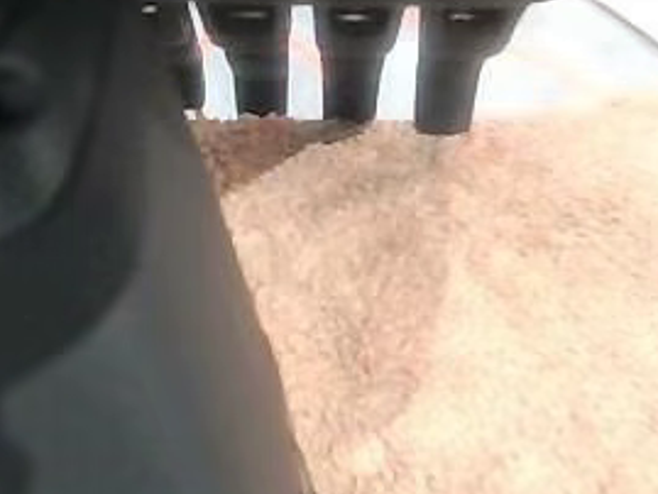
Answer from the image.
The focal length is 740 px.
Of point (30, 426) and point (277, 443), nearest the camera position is point (30, 426).
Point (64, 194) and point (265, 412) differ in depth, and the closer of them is point (64, 194).
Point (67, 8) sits 56 millimetres from the camera.
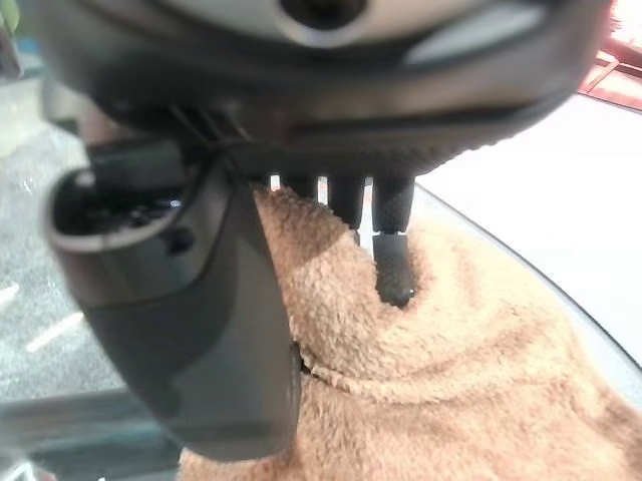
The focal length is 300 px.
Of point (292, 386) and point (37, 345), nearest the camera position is point (292, 386).
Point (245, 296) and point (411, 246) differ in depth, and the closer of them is point (245, 296).
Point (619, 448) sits 102 millimetres from the camera.
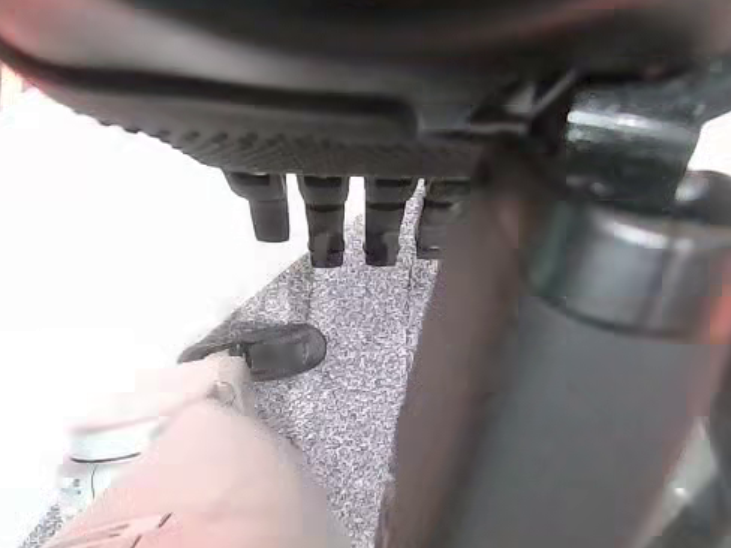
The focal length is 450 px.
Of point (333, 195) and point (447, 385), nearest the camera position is point (447, 385).
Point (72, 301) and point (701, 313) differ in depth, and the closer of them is point (701, 313).
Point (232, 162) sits 82 millimetres from the camera.
